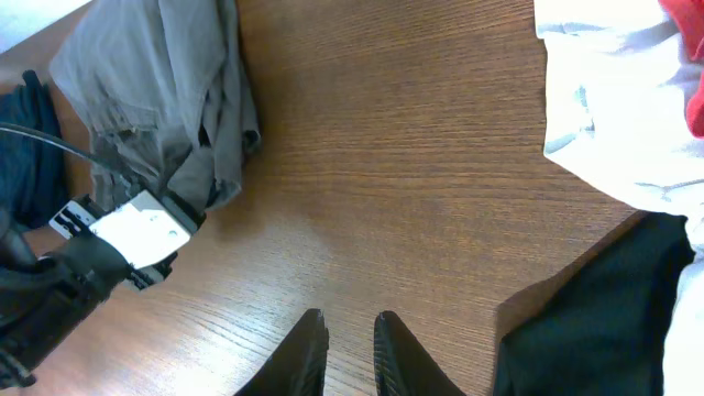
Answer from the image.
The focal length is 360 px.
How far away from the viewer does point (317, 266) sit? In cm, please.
30.9
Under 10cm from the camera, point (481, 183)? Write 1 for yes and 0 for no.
0
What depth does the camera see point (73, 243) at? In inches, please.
11.4
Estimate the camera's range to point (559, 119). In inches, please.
7.8
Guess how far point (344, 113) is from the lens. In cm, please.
28.1
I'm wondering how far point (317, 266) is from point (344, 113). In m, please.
0.131
